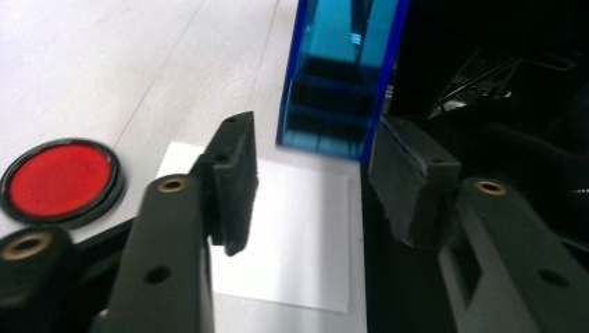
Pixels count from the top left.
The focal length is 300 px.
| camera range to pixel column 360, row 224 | 23.3 cm |
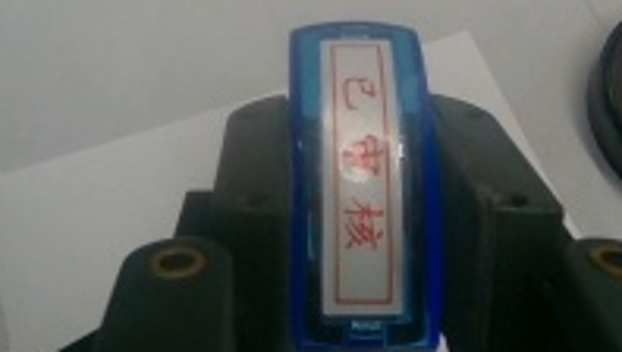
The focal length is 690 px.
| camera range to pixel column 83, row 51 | 20.8 cm |
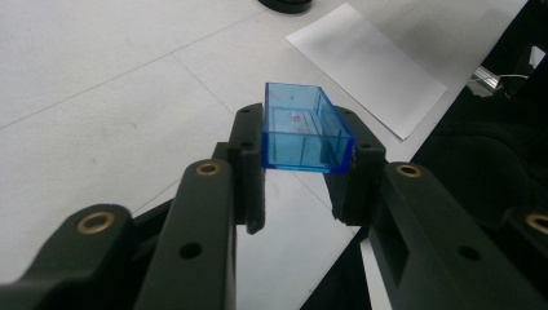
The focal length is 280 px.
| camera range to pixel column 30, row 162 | 16.2 cm |
